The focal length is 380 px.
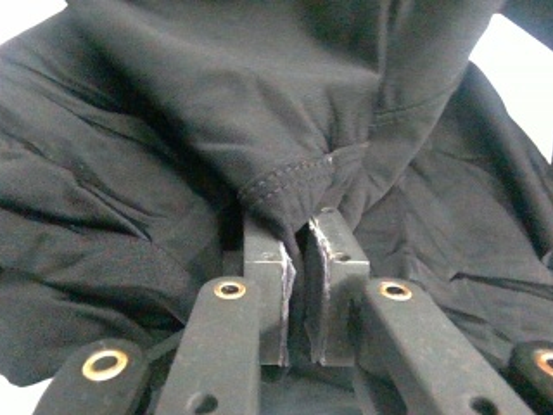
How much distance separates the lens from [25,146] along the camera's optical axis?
8.5cm

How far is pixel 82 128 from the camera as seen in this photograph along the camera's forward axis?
92mm

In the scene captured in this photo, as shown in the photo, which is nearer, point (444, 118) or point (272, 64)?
point (272, 64)

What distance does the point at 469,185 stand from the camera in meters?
0.186

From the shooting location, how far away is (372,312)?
65mm

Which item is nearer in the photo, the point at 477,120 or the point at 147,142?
the point at 147,142

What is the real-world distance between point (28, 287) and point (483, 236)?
0.570ft

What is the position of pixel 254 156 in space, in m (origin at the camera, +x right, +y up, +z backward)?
(-0.005, 0.012, -0.088)

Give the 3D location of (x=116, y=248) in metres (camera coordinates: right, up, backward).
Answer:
(-0.036, -0.009, -0.082)

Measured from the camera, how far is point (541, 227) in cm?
18.6

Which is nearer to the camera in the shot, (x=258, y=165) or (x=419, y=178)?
(x=258, y=165)

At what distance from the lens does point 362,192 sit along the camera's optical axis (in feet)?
0.434

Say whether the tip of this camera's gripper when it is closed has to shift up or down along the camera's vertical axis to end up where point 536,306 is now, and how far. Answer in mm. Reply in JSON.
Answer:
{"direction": "down", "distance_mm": 35}

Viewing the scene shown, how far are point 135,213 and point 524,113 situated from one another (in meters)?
0.261

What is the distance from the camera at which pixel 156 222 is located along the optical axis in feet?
0.295

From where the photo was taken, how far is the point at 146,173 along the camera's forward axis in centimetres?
9.5

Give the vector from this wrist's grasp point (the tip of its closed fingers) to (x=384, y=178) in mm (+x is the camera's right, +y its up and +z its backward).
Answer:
(37, 18, -28)

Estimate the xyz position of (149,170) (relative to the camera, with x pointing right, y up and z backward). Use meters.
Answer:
(-0.033, 0.010, -0.096)

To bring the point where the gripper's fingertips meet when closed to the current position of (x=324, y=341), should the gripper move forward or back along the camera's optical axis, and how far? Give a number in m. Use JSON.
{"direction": "back", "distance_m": 0.033}

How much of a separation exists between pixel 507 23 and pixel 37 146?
36.8 centimetres

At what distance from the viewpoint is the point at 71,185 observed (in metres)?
0.083

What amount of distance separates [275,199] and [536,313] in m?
0.140

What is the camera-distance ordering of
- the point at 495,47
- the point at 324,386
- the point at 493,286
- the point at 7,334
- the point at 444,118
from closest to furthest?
the point at 7,334 < the point at 324,386 < the point at 493,286 < the point at 444,118 < the point at 495,47

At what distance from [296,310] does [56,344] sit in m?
0.052

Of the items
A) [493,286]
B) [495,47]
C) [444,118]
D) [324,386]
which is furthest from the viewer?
[495,47]

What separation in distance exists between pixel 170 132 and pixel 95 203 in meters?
0.027

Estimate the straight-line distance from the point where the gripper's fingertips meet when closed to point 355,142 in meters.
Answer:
0.035
